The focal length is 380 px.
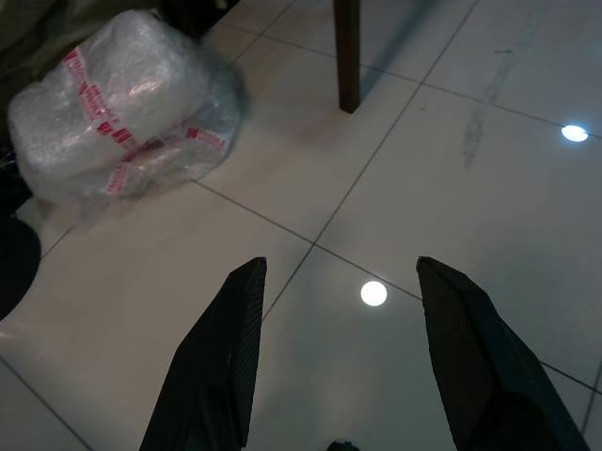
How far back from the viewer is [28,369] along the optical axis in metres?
0.797

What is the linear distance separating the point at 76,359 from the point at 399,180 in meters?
0.787

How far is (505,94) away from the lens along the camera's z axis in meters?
0.925

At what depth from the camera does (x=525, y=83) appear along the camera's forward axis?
0.932 metres

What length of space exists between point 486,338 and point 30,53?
102.0 centimetres

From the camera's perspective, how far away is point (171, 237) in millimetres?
875

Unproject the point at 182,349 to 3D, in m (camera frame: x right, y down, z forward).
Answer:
(-0.023, 0.025, 0.076)

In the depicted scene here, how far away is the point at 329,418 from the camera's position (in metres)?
0.649

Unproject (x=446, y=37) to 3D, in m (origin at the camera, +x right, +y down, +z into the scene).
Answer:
(0.409, -0.513, 1.056)

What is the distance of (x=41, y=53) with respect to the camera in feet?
2.670

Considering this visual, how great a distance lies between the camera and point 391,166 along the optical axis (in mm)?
878

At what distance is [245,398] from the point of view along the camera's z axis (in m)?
0.078

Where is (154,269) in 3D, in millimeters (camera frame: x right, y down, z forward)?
(-320, 106, 843)

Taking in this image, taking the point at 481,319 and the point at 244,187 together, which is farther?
the point at 244,187

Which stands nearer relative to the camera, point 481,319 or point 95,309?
point 481,319

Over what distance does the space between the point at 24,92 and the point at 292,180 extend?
601 millimetres

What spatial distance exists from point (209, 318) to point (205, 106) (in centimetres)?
88.7

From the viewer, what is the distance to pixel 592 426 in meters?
0.578

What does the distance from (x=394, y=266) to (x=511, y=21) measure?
808 millimetres

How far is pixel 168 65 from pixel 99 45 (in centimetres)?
16.1

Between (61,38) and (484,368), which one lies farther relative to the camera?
(61,38)
